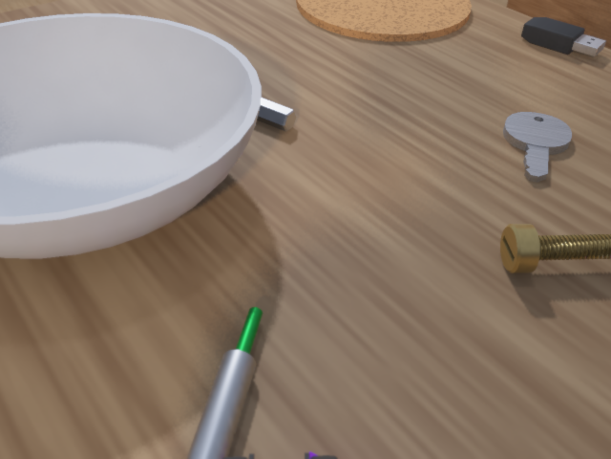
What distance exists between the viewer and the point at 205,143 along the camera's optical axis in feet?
0.754

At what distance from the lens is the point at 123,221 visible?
0.543 ft

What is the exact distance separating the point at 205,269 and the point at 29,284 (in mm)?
52

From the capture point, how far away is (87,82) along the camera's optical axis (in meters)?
0.254

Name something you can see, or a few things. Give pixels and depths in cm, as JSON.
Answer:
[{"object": "coaster", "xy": [388, 17], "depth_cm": 34.0}, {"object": "plug", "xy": [227, 396], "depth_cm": 15.1}, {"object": "key", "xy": [537, 140], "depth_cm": 25.2}, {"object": "bolt", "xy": [535, 248], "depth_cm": 18.9}, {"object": "bowl", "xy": [65, 132], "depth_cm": 24.5}, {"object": "USB stick", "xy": [560, 36], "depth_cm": 31.7}]

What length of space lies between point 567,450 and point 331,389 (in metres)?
0.058

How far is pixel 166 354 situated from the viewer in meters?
0.171

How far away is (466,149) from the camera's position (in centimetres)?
25.2

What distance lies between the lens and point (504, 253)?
200mm

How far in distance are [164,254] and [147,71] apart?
0.091 metres

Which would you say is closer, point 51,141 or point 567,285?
point 567,285

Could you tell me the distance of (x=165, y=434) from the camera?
0.153 metres

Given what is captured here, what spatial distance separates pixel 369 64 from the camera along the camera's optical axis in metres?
0.306

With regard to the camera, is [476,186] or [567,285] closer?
[567,285]

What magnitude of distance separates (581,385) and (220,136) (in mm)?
140

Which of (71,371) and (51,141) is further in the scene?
(51,141)

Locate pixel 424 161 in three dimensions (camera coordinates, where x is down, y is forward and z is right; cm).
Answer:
(-2.6, 24.5, 4.6)

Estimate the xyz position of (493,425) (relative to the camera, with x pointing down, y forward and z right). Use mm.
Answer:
(48, 158, 47)
